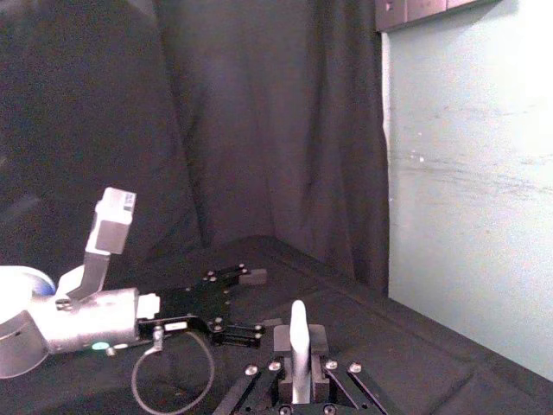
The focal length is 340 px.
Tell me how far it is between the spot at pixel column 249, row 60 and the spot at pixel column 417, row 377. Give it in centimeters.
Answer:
67.7 cm
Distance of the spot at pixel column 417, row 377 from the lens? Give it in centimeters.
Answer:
40.5 cm
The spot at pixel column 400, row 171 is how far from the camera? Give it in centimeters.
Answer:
85.0 cm
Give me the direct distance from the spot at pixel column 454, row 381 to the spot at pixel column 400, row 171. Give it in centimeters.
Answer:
55.3 cm
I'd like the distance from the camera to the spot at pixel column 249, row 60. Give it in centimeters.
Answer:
75.6 cm
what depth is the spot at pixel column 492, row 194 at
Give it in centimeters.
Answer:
67.5 cm
